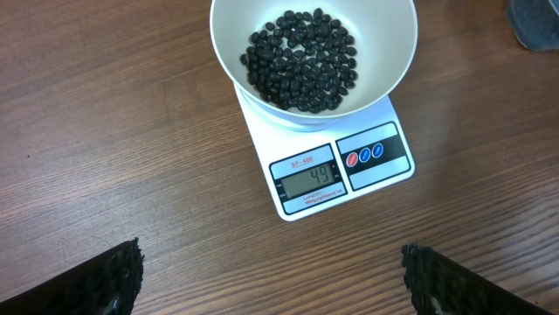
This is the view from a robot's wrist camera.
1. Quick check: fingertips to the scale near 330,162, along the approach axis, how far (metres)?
0.189
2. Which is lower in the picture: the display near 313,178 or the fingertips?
the fingertips
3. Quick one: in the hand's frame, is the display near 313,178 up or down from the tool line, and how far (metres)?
down by 0.074
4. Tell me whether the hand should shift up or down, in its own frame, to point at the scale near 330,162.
down
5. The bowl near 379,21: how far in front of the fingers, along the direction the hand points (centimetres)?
22.7
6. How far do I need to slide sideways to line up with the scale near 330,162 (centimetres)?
right by 5.1
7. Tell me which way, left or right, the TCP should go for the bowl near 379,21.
right
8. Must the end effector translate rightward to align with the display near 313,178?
yes
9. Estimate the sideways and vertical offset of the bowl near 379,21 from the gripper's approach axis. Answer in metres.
right by 0.094; up by 0.071
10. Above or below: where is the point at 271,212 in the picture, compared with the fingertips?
above
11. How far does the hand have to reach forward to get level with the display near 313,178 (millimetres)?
180
